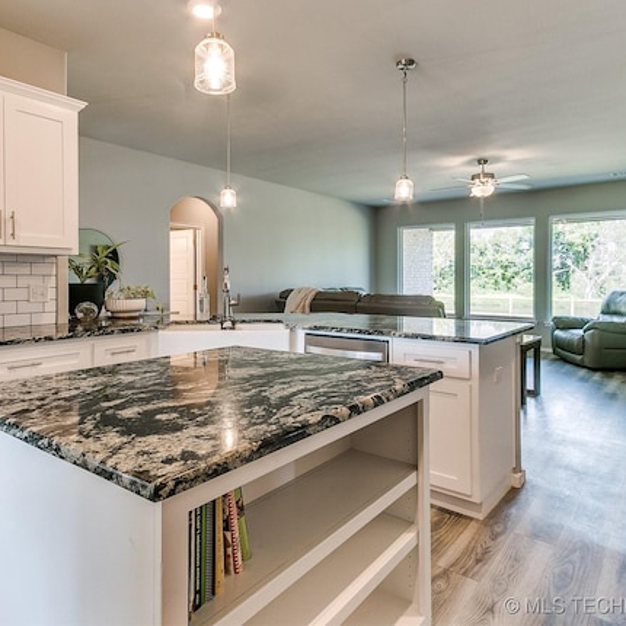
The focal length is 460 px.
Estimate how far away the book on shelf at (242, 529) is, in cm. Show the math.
Edge pixels: (237, 489), (247, 560)
Physical span ≈ 15.6 cm
Span in the image = √((247 - 237)² + (560 - 489)²) = 72 px
Depth = focal length × physical span / span in the image = 460 × 15.6 / 72 = 99.7 cm
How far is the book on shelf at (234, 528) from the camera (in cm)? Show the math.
Edge pixels: (229, 492), (236, 574)
Physical span ≈ 16.8 cm
Span in the image = √((236 - 229)² + (574 - 492)²) = 82 px
Depth = focal length × physical span / span in the image = 460 × 16.8 / 82 = 94.2 cm
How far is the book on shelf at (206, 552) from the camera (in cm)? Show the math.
Edge pixels: (208, 503), (207, 601)
Physical span ≈ 18.7 cm
Span in the image = √((208 - 207)² + (601 - 503)²) = 98 px
Depth = focal length × physical span / span in the image = 460 × 18.7 / 98 = 87.8 cm
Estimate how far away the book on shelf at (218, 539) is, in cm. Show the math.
Edge pixels: (220, 497), (218, 593)
Physical span ≈ 18.8 cm
Span in the image = √((220 - 218)² + (593 - 497)²) = 96 px
Depth = focal length × physical span / span in the image = 460 × 18.8 / 96 = 90.1 cm
